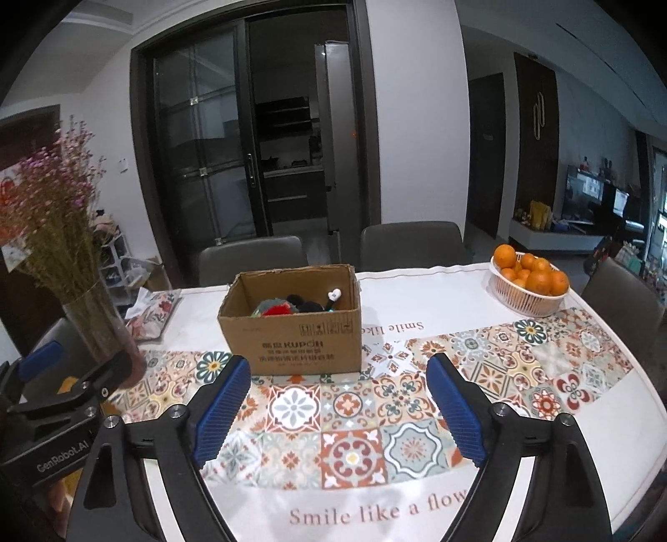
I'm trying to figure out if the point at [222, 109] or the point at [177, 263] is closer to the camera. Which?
point at [222, 109]
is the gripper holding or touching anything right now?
No, the jaws are open with nothing between them.
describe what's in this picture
A robot gripper with blue pads reaches over a dining table with a patterned tablecloth, an open cardboard box, a bowl of oranges and a vase of flowers, with chairs and a sliding glass door behind.
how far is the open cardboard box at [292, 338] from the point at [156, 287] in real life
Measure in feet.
5.4
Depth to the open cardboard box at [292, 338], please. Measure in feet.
1.3
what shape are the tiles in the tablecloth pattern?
Square
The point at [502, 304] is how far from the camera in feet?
1.9
